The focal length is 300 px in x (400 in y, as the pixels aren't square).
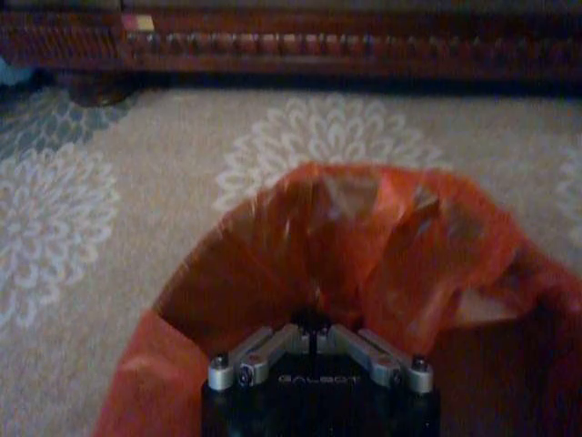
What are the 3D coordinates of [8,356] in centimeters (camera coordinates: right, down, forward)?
(-38.3, 13.4, 39.4)

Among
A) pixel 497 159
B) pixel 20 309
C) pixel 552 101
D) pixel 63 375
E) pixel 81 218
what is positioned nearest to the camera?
pixel 63 375

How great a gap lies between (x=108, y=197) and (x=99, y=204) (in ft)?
0.057

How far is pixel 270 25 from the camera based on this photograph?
1.776 feet

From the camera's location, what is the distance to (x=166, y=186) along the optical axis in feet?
1.793

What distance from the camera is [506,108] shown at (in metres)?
0.651

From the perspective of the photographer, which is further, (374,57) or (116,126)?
(116,126)

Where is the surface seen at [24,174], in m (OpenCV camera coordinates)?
(-0.520, -0.069, 0.565)

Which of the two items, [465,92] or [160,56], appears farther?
[465,92]

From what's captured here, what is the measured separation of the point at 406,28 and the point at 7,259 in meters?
0.732

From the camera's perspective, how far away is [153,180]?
554 mm

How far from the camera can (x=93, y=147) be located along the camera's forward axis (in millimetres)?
602

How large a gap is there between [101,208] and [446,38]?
0.662 meters

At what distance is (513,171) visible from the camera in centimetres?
55.7

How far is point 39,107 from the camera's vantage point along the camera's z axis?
669 mm

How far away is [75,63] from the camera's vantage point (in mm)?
590

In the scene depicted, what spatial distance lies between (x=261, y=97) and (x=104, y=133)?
0.341 meters
